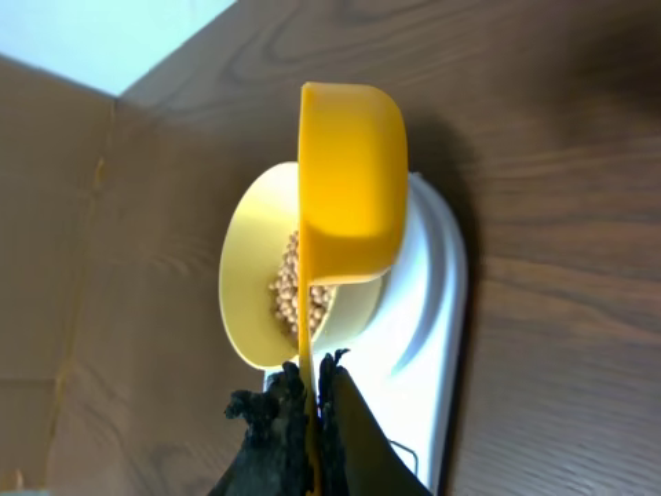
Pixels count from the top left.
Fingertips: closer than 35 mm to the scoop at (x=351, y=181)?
no
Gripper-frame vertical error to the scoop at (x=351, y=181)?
40 mm up
